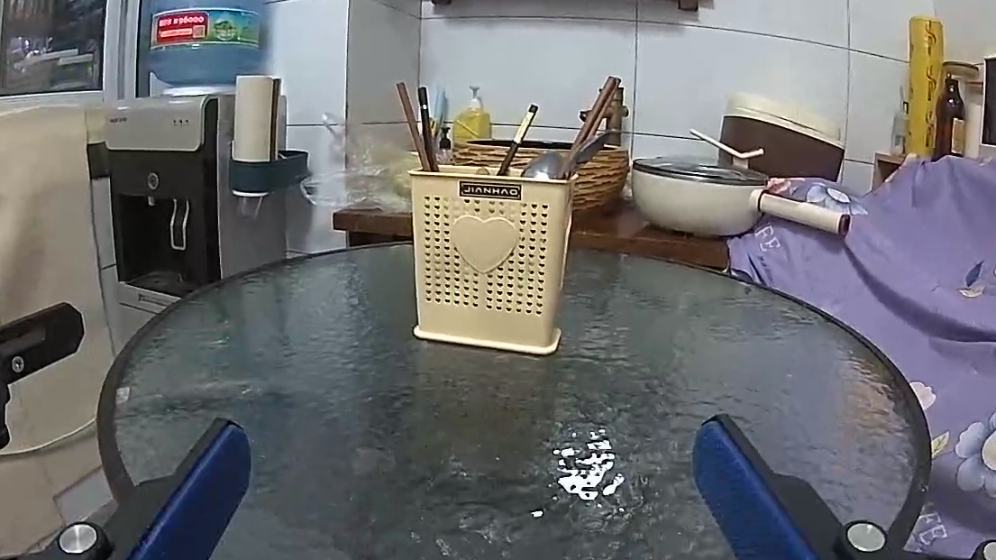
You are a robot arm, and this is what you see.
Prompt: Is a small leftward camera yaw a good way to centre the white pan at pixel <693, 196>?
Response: no

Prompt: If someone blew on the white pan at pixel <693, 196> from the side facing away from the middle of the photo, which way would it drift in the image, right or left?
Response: left

